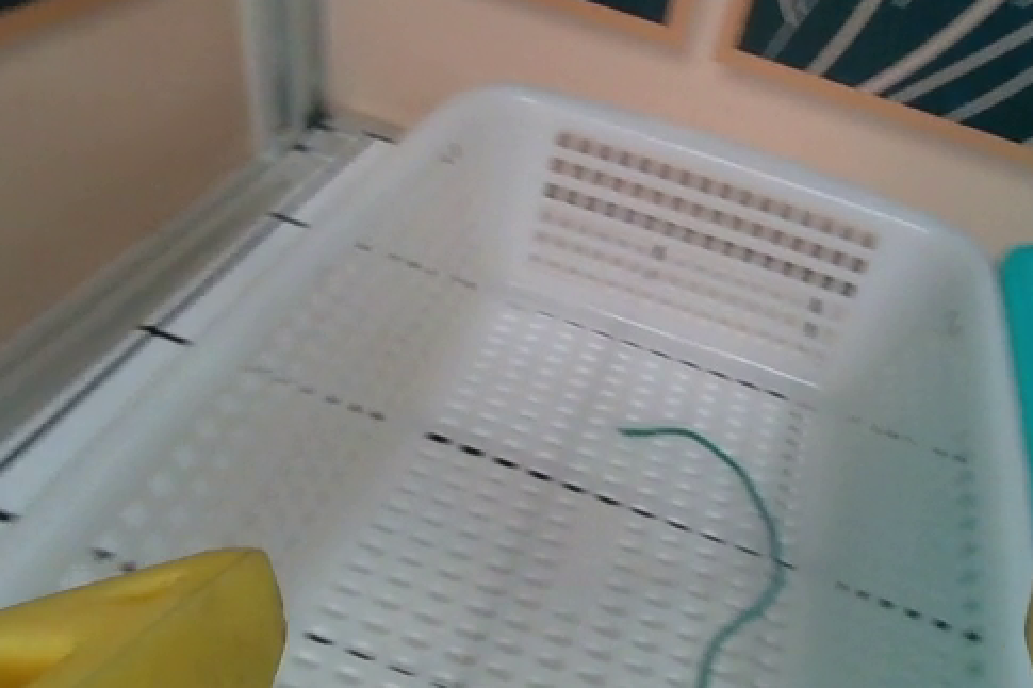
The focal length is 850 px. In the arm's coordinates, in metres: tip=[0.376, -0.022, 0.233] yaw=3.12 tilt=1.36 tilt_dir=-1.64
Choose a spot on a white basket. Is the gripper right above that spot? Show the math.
White basket: at (608, 216)
Going straight down, the gripper lands: below the image
Error right in the image ≈ 0.015 m
Error up in the image ≈ 0.305 m
Image right, in the arm's axes = (cos(yaw), sin(yaw)) = (cos(3.12), sin(3.12)) = (-1.000, 0.022)
Image up, in the arm's axes = (-sin(yaw), cos(yaw)) = (-0.022, -1.000)
Move = error right * image right + error up * image up = 0.015 * (-1.000, 0.022) + 0.305 * (-0.022, -1.000) = (-0.022, -0.305) m
New position = tip + move = (0.376, -0.022) + (-0.022, -0.305) = (0.354, -0.327) m
Length of the move = sqrt((-0.022)^2 + (-0.305)^2) = 0.306 m
Lined up (within 0.02 m)? 0.306 >= 0.02, so no
